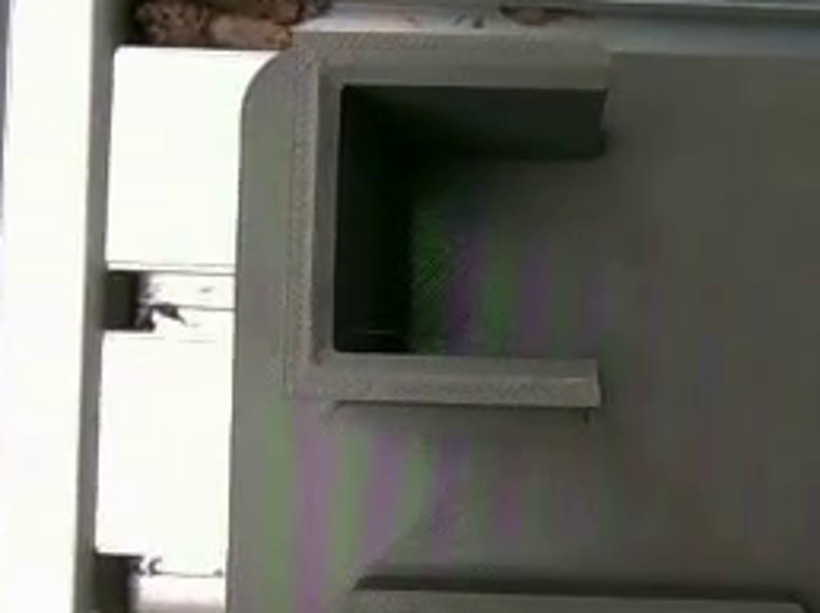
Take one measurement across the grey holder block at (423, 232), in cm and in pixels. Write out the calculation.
True span ≈ 3.8 cm
Opposite edges: (419, 401), (428, 39)
Span in the image = √((428 - 419)² + (401 - 39)²) = 362 px
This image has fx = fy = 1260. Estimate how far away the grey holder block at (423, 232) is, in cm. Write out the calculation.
Depth = focal length × true span / span in the image = 1260 × 3.8 / 362 = 13.2 cm
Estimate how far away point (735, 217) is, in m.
0.17
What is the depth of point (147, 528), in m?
0.18
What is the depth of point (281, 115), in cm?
16.9
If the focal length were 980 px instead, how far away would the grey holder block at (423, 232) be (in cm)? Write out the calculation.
Depth = focal length × true span / span in the image = 980 × 3.8 / 362 = 10.3 cm
